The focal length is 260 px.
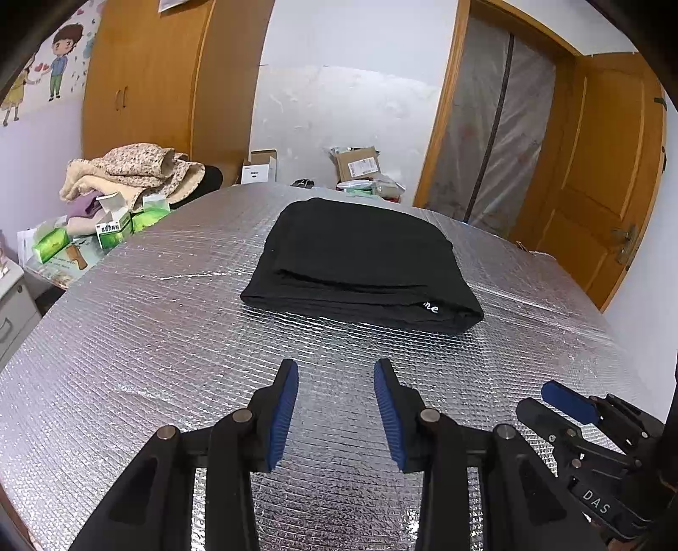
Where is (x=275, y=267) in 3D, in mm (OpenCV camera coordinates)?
(-55, -27, 232)

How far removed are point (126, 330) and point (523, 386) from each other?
378mm

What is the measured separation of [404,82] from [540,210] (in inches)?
43.27

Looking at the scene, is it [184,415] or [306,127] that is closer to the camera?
[184,415]

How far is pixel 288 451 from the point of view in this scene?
0.445 feet

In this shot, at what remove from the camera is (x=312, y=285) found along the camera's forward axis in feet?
0.757

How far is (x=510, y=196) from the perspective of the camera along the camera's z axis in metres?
1.404

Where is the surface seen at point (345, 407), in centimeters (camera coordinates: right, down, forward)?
(0.6, 7.5, 16.7)

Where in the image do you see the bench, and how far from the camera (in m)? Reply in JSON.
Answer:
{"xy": [148, 339], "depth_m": 0.176}

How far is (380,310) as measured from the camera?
0.233m

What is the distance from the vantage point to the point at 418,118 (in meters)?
1.037

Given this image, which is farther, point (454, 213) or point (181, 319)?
point (454, 213)

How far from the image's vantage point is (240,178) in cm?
122.7

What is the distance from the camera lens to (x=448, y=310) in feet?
0.776

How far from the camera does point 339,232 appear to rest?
275 millimetres

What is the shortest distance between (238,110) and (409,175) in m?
0.936

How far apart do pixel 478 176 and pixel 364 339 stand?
1693 mm

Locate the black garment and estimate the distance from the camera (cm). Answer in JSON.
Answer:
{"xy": [360, 263], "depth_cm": 24.2}
